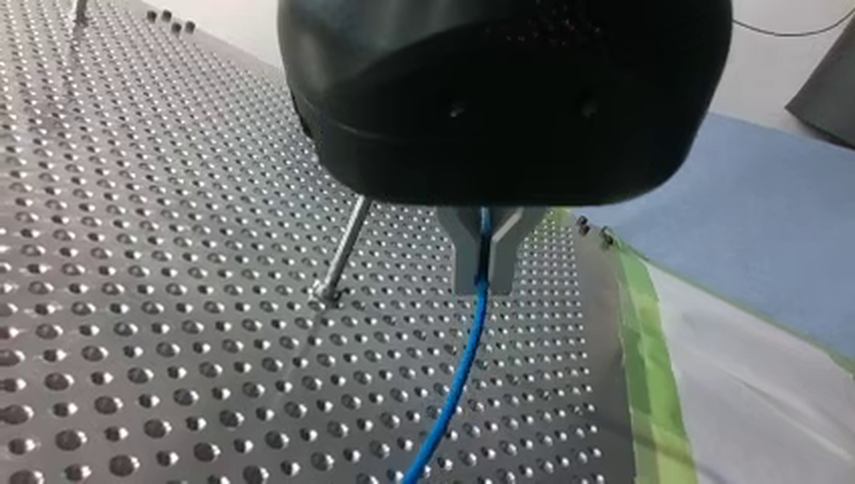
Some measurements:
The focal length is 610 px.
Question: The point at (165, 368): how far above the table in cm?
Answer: 0.0 cm

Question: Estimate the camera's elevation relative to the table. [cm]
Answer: 18.7 cm

